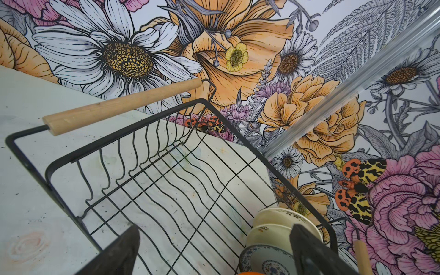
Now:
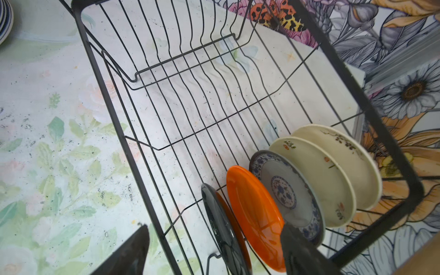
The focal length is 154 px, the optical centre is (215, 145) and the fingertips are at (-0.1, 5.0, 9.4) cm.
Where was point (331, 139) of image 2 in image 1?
[286, 215]
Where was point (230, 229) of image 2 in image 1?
out of view
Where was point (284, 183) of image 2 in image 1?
[276, 264]
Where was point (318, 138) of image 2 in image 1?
[277, 217]
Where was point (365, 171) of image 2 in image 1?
[312, 229]
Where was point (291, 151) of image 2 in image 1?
[265, 232]
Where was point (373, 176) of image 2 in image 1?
[315, 231]
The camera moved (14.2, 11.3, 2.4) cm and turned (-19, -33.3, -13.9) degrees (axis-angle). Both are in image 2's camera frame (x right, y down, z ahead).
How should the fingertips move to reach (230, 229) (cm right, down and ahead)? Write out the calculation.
Match in image 1: out of view, so can't triangulate
Estimated depth ≈ 17.3 cm
Right of the camera ≈ 1.6 cm
Down from the camera ≈ 8.8 cm
From the fingertips = (right, down, depth) − fingertips = (1.6, 8.8, 17.3) − (-0.1, 5.0, 9.4) = (1.7, 3.8, 7.9) cm
Between the fingers? no
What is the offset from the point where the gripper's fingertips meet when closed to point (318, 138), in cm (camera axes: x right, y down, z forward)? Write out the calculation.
Match in image 1: (277, 217)
Lens distortion: small, but non-square pixels can throw off triangulation
Estimated depth ≈ 24.0 cm
Right of the camera = (x − centre x) × depth ÷ focal length = (318 − 215) × 24.0 ÷ 154 = 16.1 cm
Down from the camera = (y − centre y) × depth ÷ focal length = (138 − 145) × 24.0 ÷ 154 = -1.1 cm
From the fingertips = (right, down, depth) − fingertips = (16.1, -1.1, 24.0) − (-0.1, 5.0, 9.4) = (16.2, -6.1, 14.6) cm
Between the fingers? no
